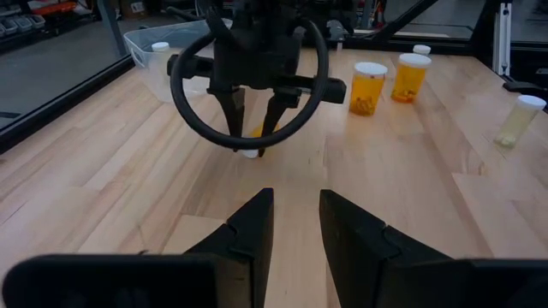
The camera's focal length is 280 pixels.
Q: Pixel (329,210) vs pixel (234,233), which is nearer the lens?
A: Pixel (234,233), it seems.
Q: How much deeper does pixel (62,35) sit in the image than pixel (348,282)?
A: Pixel (62,35) is 141.0 inches farther back.
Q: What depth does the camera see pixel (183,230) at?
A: I'd estimate 10.0 inches.
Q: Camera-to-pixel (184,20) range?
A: Estimated at 25.5 inches.
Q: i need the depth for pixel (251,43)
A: Close to 8.8 inches.
